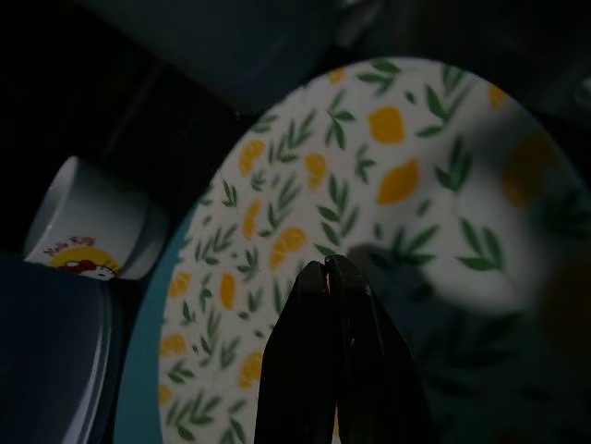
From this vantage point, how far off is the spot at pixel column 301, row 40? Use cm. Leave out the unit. 20.3
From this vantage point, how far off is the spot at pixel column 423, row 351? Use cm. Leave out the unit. 9.7
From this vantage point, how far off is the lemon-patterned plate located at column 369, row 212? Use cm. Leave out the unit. 12.5
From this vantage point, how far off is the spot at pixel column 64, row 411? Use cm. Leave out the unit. 23.5
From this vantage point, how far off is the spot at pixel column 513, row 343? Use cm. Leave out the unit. 8.4
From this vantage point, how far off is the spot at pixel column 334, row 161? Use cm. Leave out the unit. 14.2
